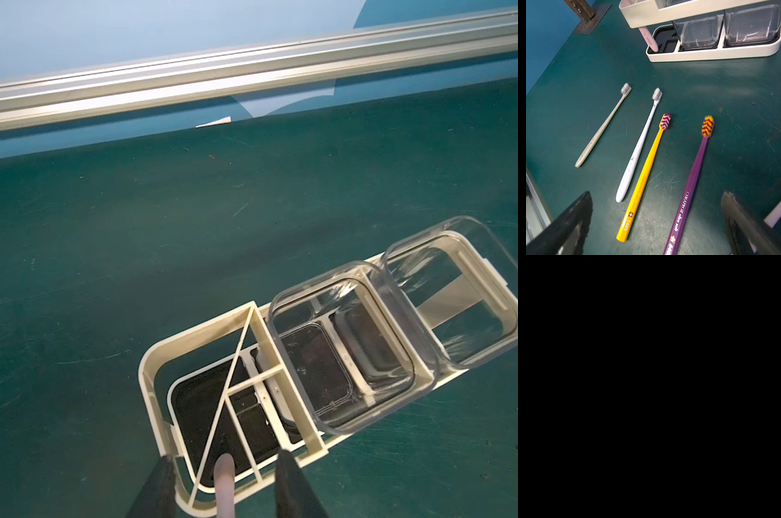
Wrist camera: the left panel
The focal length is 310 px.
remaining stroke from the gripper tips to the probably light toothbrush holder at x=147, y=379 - 6.3 cm
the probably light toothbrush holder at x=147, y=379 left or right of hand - left
